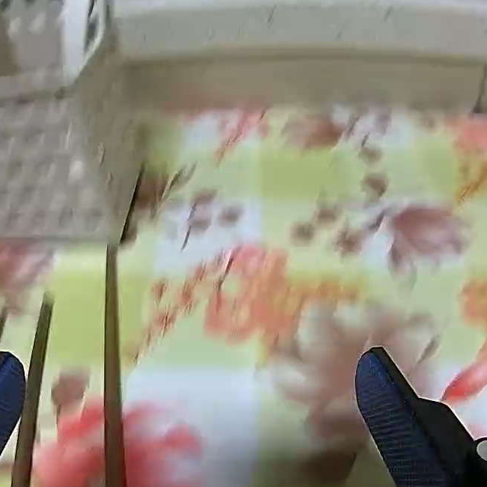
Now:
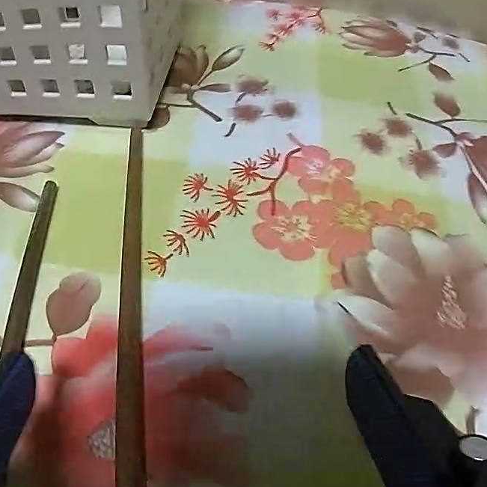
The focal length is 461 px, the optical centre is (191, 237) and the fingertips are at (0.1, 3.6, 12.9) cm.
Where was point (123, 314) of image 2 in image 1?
[106, 394]
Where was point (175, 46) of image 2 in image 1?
[139, 168]
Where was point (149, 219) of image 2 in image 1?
[123, 321]
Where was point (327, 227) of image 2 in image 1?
[263, 310]
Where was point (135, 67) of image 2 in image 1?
[101, 202]
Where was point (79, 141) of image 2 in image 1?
[67, 261]
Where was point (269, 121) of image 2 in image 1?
[217, 228]
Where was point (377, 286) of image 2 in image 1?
[304, 354]
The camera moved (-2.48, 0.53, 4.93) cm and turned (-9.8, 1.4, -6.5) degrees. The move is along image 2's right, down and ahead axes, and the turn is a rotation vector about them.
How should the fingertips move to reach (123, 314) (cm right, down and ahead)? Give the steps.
Same point in image 1: (106, 394)
Lens distortion: too large to triangulate
Depth ≈ 15.1 cm
Right of the camera = (x - centre x) × depth / focal length = (123 - 191) × 15.1 / 461 = -2.2 cm
Down from the camera = (y - centre y) × depth / focal length = (314 - 237) × 15.1 / 461 = 2.5 cm
From the fingertips = (right, down, depth) - fingertips = (-2.2, 2.5, 15.1) - (0.1, 3.6, 12.9) = (-2.3, -1.1, 2.2) cm
Between the fingers? no
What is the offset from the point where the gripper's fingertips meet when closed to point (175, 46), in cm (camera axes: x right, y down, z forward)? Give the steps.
Same point in image 1: (139, 168)
Lens distortion: large, but it mostly cancels out here
With the camera's turn undone = (139, 168) rotated by (9.8, -1.4, 6.5) degrees = (138, 78)
Disparity in x = 138 - 175 = -37 px
Pixels from centre = 138 - 191 = -53 px
Depth = (focal length × move right - pixels from centre × move ahead) / disparity = (461 × (-2.48) - (-53) × 4.93) / (-37) = (-1143.28 - (-261.29)) / (-37) = -881.99 / (-37) = 23.8 cm
Right of the camera ≈ -0.9 cm
Down from the camera ≈ -10.5 cm
From the fingertips = (right, down, depth) - fingertips = (-0.9, -10.5, 23.8) - (0.1, 3.6, 12.9) = (-1.0, -14.1, 10.9) cm
Between the fingers? no
